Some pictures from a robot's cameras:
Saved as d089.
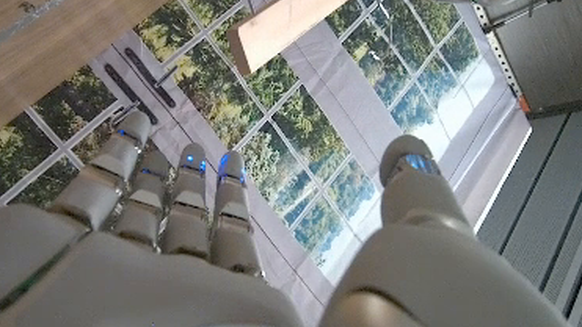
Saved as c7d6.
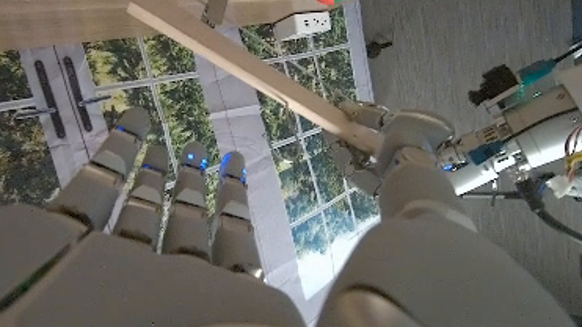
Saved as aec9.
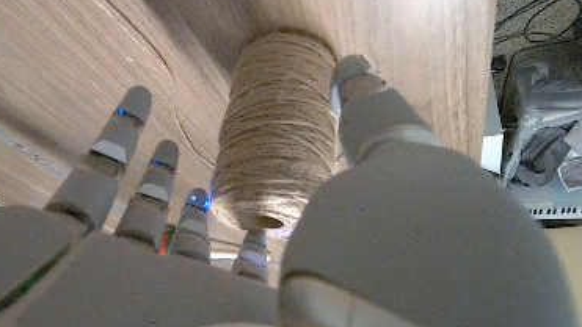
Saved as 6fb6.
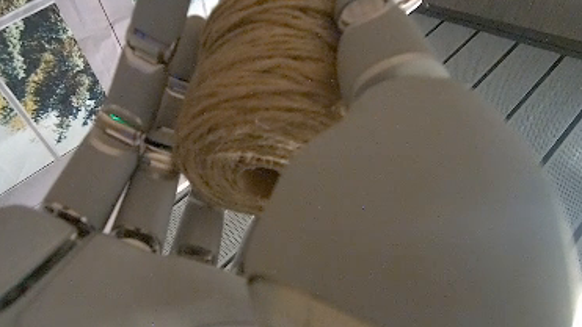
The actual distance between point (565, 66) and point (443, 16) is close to 65.2 centimeters.
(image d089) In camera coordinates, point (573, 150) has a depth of 198.8 centimeters.
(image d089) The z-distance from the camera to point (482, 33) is 114.4 centimeters.
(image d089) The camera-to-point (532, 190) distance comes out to 193.6 centimeters.
